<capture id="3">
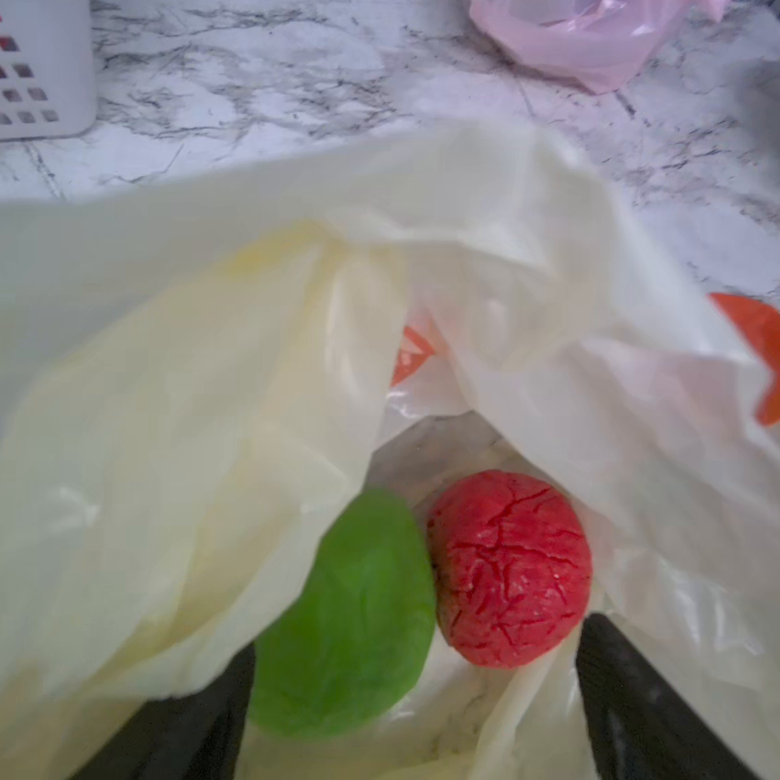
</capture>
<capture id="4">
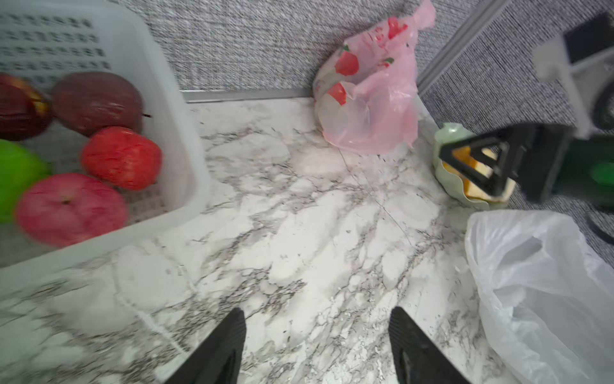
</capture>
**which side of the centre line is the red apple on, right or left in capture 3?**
Right.

